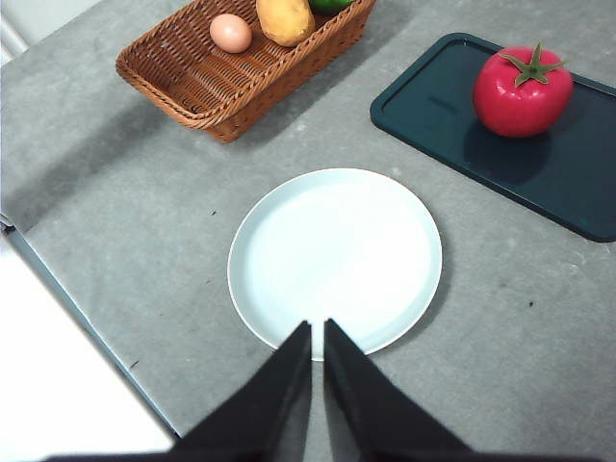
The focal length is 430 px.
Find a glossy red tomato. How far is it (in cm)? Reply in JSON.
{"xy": [522, 91], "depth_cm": 36.7}
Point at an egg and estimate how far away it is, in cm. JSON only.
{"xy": [231, 34], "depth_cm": 52.1}
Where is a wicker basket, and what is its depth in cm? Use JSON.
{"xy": [192, 88], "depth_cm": 54.0}
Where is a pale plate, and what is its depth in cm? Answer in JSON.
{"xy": [289, 221], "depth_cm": 41.6}
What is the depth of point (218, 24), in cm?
52.3
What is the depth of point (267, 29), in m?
0.512
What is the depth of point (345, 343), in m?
0.105
